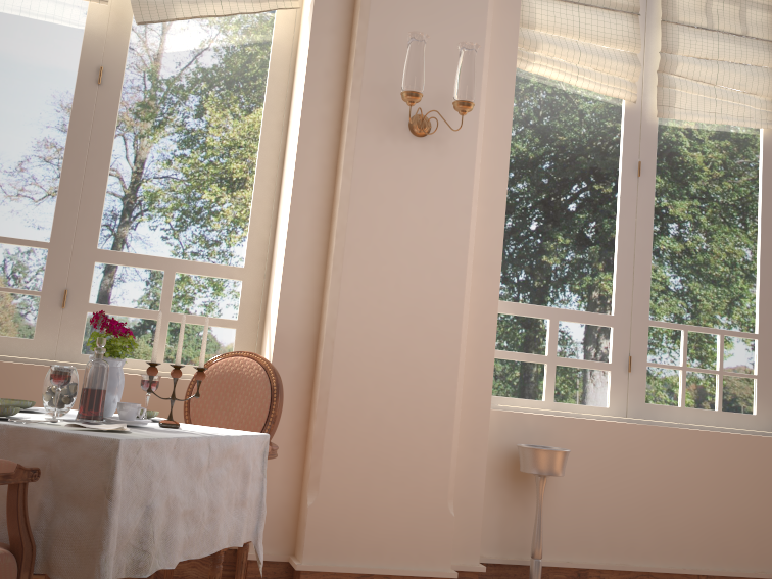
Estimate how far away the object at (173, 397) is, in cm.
257.2
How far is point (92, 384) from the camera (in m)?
2.37
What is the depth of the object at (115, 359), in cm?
255.3
